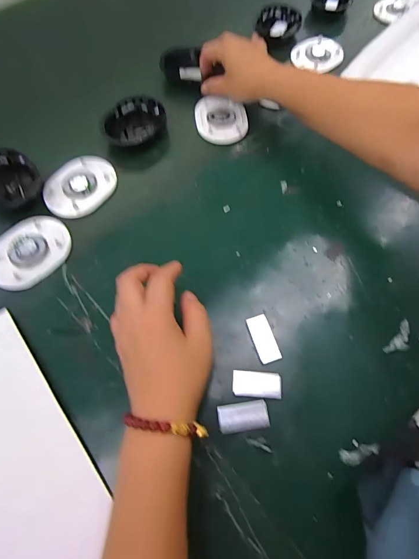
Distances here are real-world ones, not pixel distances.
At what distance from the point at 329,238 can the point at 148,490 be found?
299 mm

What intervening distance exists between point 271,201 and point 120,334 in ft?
0.786

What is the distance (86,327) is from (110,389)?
6.6cm

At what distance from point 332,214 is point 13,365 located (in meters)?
0.454

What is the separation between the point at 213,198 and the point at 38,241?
0.205m

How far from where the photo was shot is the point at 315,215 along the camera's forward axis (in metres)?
0.398

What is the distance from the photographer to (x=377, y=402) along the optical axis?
0.306 meters

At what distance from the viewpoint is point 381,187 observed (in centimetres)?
40.8

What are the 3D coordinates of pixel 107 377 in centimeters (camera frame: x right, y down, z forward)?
(-9.4, 9.0, 32.1)

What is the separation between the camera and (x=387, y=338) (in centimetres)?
32.9

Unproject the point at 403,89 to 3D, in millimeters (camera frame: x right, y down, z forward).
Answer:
(186, -182, 314)

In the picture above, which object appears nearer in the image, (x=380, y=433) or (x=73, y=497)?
(x=380, y=433)

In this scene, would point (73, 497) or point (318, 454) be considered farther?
point (73, 497)

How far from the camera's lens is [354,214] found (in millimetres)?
396

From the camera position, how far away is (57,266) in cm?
37.9

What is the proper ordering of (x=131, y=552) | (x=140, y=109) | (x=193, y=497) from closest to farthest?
(x=131, y=552) → (x=193, y=497) → (x=140, y=109)

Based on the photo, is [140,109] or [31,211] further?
[140,109]

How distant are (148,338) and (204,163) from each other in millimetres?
266

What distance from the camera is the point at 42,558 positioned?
13.36 inches

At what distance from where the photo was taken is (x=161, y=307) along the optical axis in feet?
0.918

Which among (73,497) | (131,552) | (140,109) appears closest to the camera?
(131,552)

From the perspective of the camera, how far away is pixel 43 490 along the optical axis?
0.386 meters

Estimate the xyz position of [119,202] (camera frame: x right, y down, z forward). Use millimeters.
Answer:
(-110, -95, 423)
